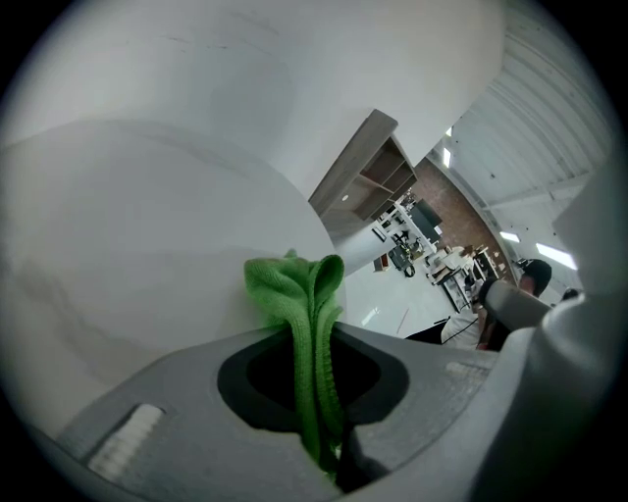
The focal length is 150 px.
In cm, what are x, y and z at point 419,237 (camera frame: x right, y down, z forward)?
(221.0, -20.9, 260.7)

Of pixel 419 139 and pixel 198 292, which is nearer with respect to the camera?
pixel 198 292

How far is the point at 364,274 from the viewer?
6.453ft

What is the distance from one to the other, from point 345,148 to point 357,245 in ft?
1.847

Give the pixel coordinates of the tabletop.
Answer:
(118, 225)

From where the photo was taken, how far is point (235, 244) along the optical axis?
13.7 centimetres

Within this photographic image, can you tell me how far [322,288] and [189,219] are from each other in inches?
5.58

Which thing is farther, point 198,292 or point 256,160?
point 256,160

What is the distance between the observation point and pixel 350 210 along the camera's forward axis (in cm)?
119.9

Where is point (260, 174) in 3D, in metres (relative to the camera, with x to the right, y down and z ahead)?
(-0.082, -0.122, 0.223)

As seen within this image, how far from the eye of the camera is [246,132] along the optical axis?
353 mm

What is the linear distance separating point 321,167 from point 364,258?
1.873 ft

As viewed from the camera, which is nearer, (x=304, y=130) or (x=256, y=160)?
(x=256, y=160)

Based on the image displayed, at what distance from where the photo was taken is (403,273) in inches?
103.81

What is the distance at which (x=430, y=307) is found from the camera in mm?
2459

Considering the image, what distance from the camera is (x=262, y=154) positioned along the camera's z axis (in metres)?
0.444

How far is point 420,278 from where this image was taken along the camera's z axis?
2.944 meters

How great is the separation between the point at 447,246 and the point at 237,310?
579.5 cm

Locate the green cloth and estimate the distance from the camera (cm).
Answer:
[298, 304], 9.8 cm
